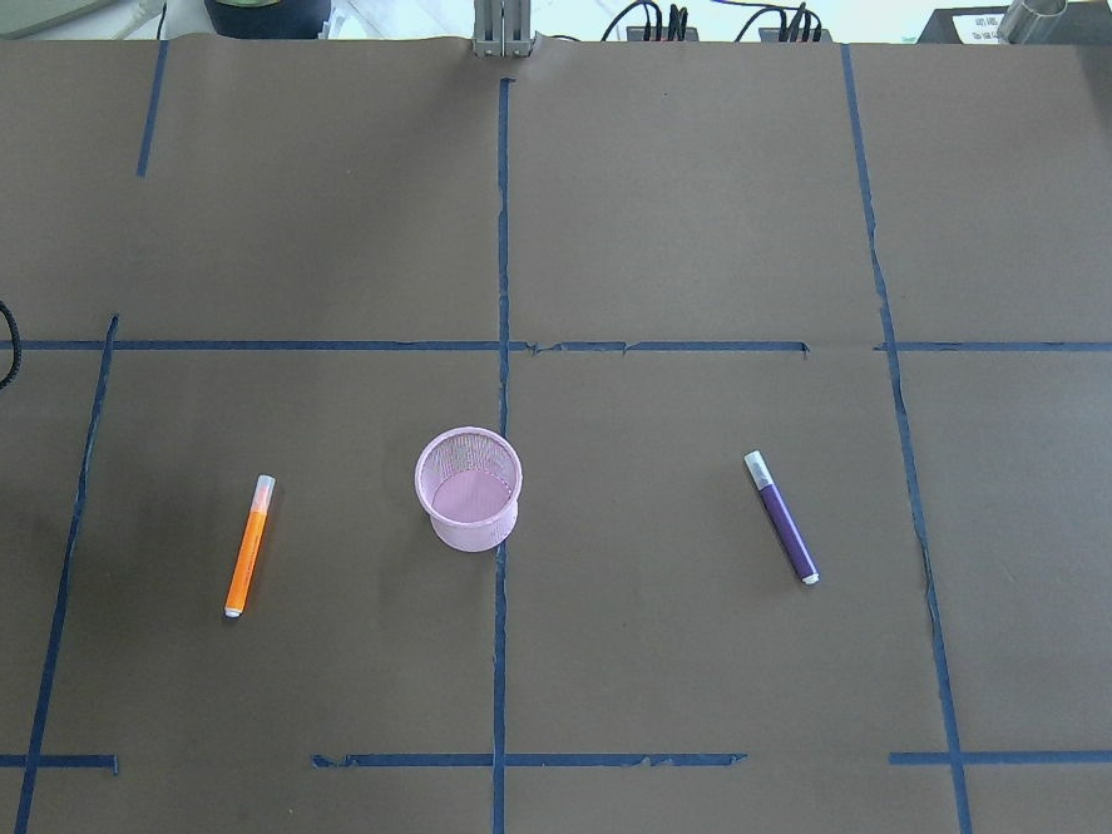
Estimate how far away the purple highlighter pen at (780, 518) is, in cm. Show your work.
Actual span ≈ 13.6 cm
Edges: (749, 452), (812, 583)
Span in the image = √((812 - 749)² + (583 - 452)²) = 145 px
Focal length ≈ 880 px
Distance from the camera = focal length × actual span / span in the image = 880 × 13.6 / 145 = 82.5 cm
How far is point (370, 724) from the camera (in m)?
0.77
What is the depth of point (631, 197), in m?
0.97
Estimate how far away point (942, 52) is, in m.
1.04
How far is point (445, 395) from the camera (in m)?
0.88
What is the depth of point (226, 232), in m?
0.94
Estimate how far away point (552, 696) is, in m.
0.78
